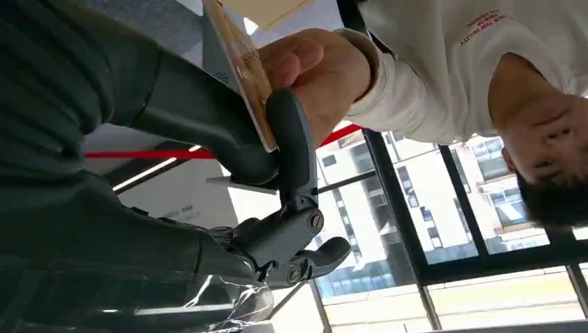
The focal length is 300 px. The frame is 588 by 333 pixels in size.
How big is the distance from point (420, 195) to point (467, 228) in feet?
1.81

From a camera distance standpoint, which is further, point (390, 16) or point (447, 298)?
point (447, 298)

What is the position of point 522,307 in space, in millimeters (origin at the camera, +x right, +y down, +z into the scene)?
(2234, 1363, 2909)

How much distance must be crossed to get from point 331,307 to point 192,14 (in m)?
3.76

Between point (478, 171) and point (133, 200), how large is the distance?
4.22 m

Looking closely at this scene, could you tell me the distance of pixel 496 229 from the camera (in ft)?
9.55

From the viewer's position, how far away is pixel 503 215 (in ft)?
9.47

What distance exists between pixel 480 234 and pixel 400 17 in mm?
2884

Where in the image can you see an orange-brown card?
[242, 69]

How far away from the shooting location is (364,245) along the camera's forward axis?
3.78m

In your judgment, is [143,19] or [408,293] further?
[408,293]

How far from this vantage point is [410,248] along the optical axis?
3.25m

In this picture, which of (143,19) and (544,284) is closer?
(143,19)

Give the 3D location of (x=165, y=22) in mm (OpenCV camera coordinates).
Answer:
(-680, -770, 1566)

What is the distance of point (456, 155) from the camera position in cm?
307.2

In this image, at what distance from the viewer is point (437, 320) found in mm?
3262

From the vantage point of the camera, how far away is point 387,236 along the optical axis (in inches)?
142.79

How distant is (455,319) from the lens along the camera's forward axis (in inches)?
125.88
